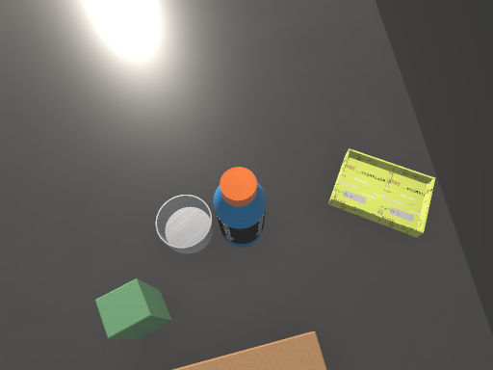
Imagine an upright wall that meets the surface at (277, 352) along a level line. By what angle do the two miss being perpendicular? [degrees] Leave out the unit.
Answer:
0
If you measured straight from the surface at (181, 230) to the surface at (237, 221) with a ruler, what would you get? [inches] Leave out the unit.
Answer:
4.1
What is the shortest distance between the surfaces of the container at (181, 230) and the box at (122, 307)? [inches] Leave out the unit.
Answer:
1.6
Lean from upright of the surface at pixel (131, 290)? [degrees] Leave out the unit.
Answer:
90
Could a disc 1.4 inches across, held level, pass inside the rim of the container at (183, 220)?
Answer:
yes
